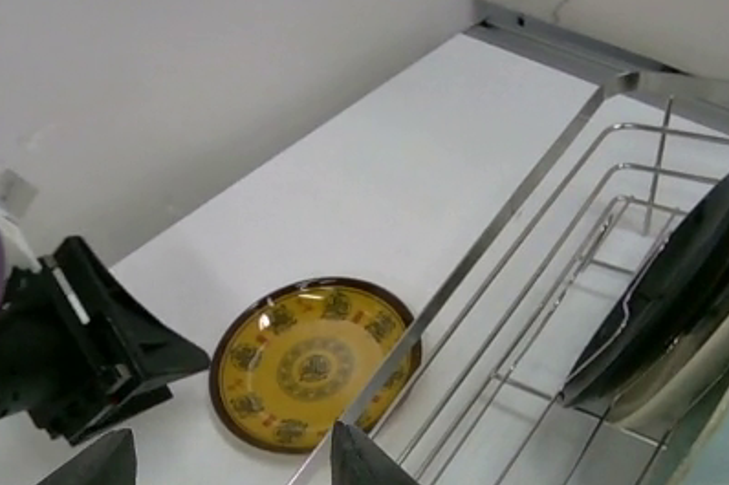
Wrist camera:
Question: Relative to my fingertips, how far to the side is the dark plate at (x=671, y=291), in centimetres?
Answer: 18.8 to the right

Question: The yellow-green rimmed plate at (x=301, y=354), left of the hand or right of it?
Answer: right

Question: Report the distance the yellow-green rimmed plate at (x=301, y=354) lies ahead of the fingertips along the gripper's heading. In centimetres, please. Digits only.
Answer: 25.2

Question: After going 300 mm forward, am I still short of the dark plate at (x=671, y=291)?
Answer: No.

